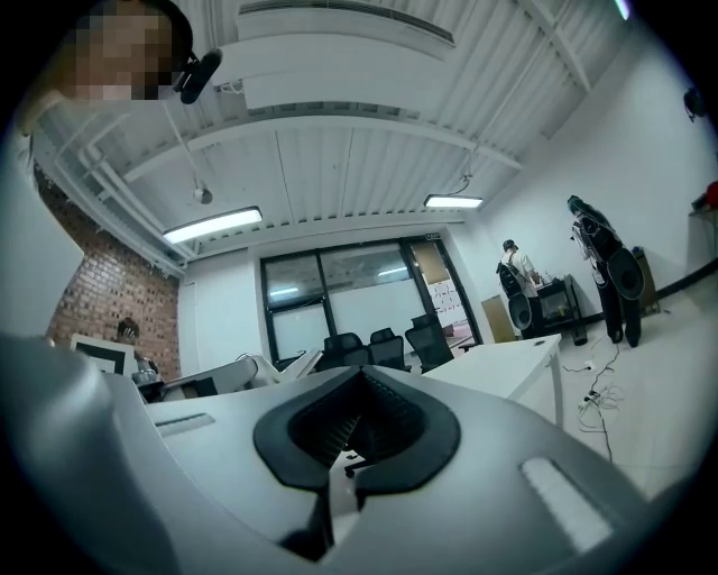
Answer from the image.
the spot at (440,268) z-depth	312.9 cm
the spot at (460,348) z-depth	167.8 cm
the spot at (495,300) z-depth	273.4 cm
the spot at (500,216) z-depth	259.2 cm
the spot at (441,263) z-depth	317.9 cm
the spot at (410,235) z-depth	321.5 cm
